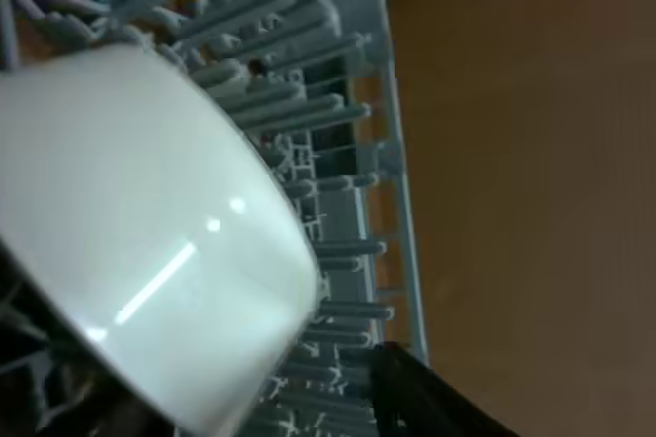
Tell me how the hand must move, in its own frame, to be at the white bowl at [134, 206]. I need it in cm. left by 2.6 cm, up by 4.2 cm, back by 0.3 cm
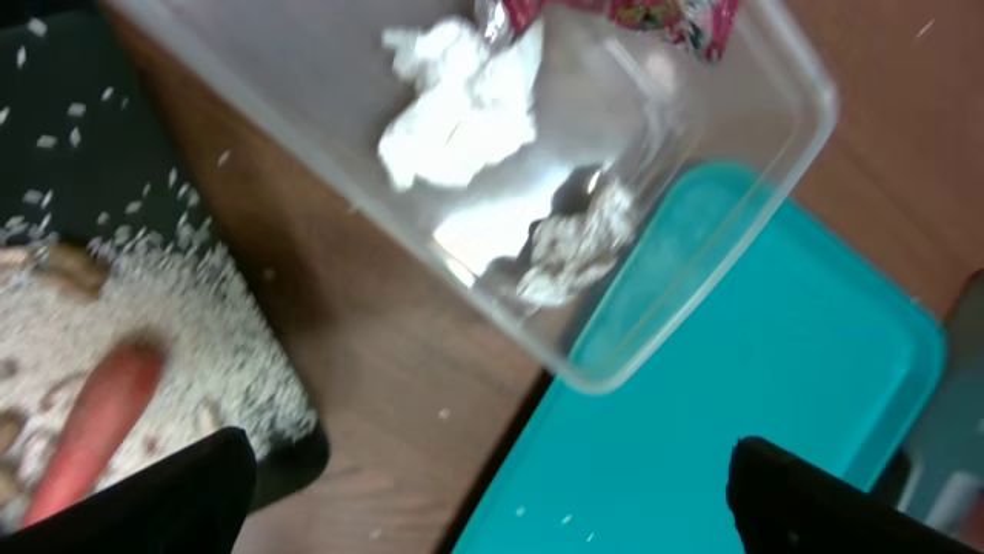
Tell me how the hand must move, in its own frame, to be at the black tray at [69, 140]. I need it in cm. left by 21.0 cm, up by 2.6 cm, forward by 17.9 cm
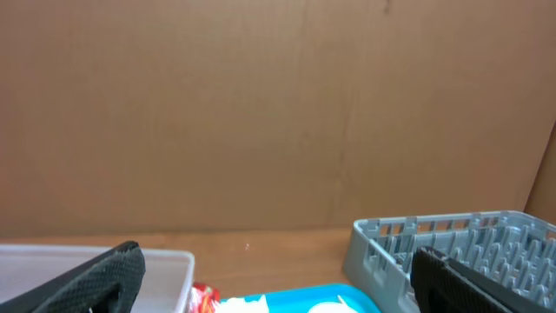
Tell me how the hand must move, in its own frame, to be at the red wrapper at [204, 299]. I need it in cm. left by 11.0 cm, down by 30.2 cm, forward by 21.1 cm
